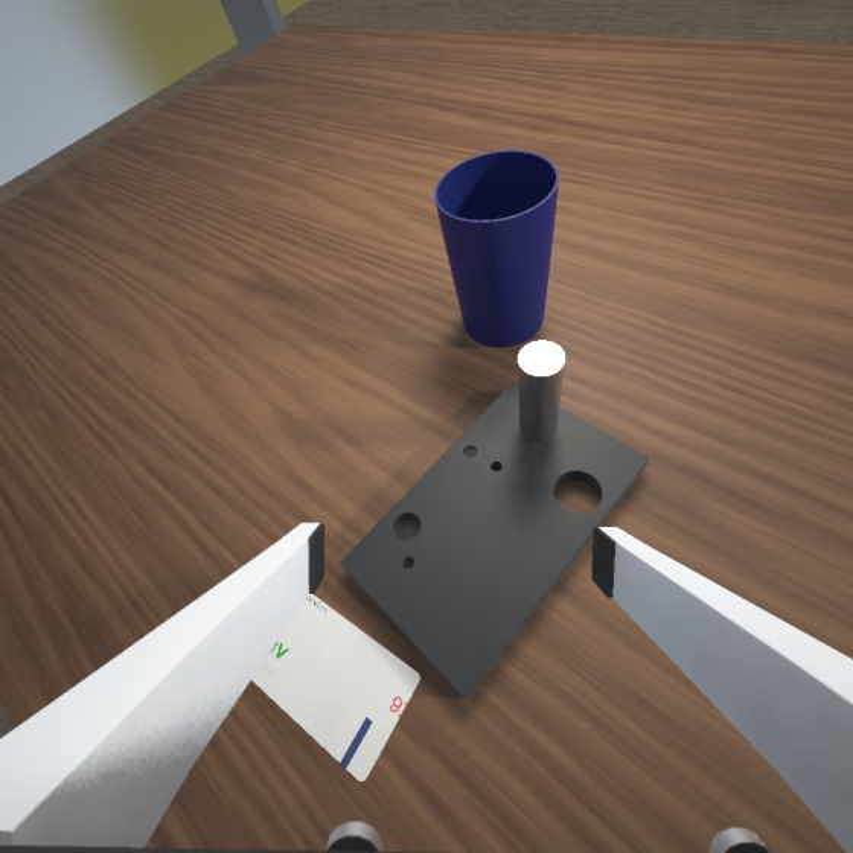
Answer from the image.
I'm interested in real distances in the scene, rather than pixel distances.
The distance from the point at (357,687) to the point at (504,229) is 0.266m.
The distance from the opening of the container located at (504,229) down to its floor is 0.105m.
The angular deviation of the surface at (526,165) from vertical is 2°.
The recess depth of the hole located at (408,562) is 0.005m.
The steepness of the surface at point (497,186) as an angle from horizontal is 88°.
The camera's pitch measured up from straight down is 34°.
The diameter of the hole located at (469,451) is 0.009m.
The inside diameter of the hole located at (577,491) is 0.027m.
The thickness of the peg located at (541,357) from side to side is 0.024m.
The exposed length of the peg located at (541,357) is 0.068m.
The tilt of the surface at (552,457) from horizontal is 0°.
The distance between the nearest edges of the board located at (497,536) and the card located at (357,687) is 0.009m.
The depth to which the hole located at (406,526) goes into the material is 0.008m.
